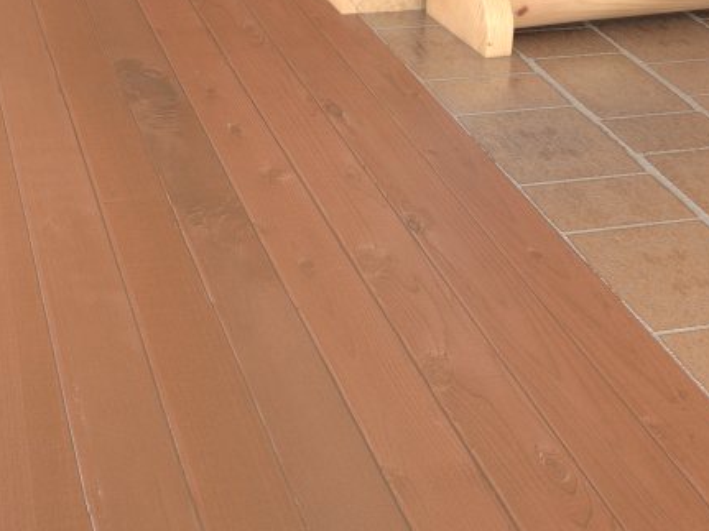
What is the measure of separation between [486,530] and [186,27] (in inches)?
113

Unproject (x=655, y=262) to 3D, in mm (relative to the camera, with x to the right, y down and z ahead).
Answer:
(766, -9, 3703)

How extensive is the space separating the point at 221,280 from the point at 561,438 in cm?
97

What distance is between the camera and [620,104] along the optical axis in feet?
15.2

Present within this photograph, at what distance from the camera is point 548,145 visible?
433 cm

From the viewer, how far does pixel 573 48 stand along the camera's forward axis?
16.7 feet

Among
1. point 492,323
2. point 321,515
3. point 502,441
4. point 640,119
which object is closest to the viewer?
point 321,515

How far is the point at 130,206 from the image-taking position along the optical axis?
3878mm

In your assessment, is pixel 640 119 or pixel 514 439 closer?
pixel 514 439

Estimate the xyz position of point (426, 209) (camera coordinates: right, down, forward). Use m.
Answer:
(0.20, -0.15, 3.92)

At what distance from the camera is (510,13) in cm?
494

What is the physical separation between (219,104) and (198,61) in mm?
384

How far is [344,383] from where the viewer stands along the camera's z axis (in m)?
3.16

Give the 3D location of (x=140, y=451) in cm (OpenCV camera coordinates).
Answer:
(-42, 37, 293)

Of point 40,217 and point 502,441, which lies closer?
point 502,441

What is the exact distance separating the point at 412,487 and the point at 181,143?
5.61 ft

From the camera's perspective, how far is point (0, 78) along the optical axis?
4644 mm

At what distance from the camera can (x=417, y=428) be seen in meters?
3.03

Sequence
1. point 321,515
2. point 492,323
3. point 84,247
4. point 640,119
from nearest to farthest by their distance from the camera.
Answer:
point 321,515 → point 492,323 → point 84,247 → point 640,119

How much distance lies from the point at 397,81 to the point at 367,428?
197cm

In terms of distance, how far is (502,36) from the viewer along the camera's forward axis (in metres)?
4.95

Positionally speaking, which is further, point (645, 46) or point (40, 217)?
point (645, 46)

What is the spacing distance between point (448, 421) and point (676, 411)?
0.49 metres
